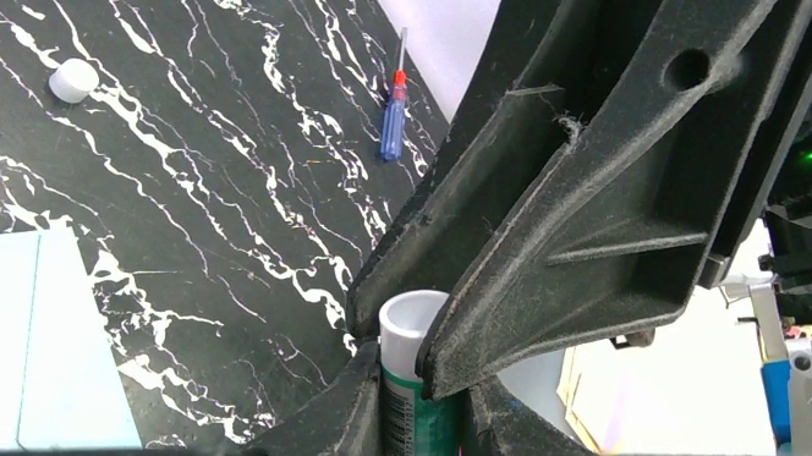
the white cap located at 75,80_width:
0.028 m
closest to lens, the glue stick or the white cap located at 75,80:
the glue stick
